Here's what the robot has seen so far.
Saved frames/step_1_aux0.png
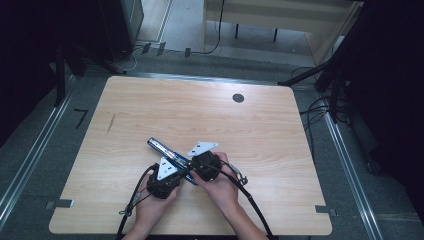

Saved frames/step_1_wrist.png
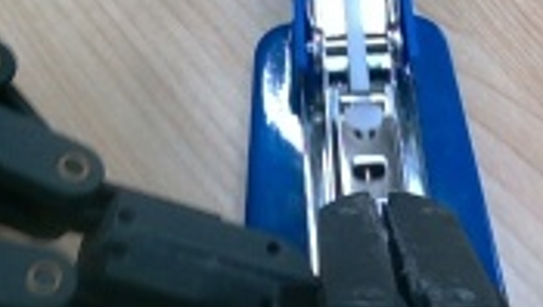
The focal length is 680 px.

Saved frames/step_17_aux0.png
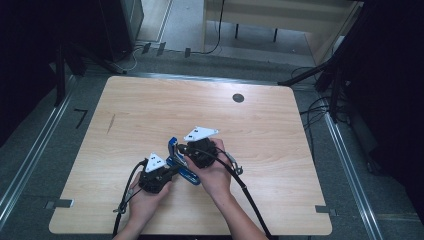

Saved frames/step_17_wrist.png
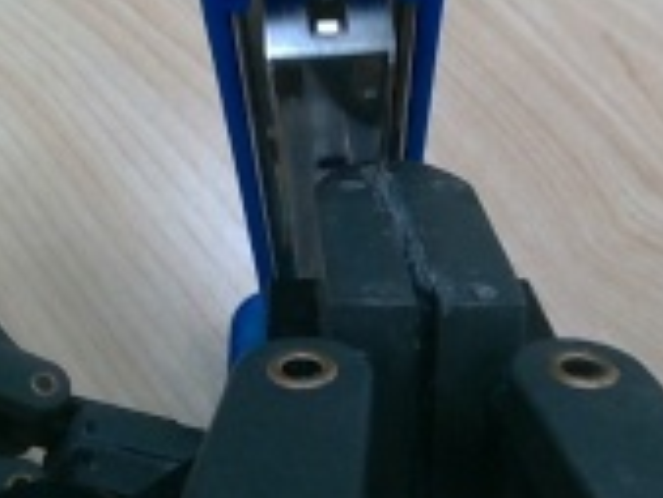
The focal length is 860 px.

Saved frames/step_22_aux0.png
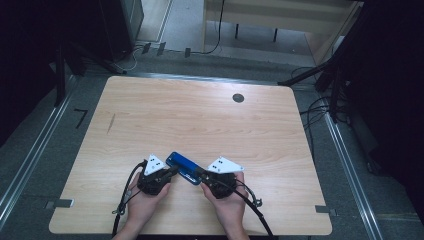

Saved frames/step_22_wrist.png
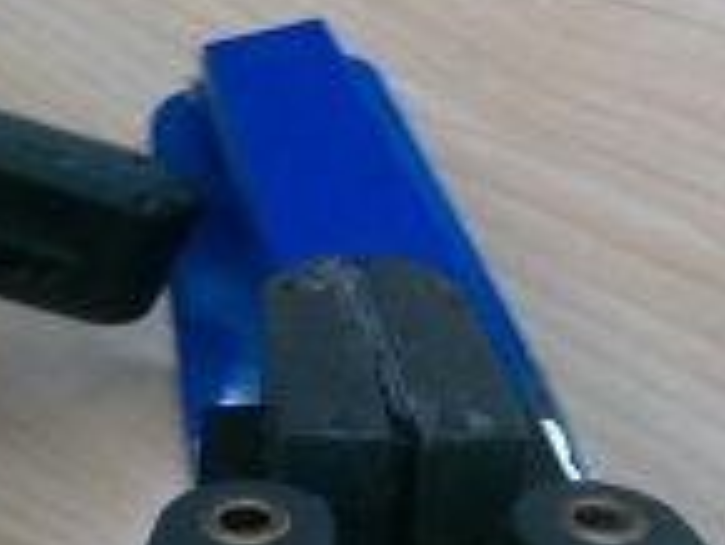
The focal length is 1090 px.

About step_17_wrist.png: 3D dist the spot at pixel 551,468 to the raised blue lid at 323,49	5cm
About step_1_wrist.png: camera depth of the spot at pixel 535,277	15cm
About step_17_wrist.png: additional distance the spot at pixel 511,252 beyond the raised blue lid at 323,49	12cm
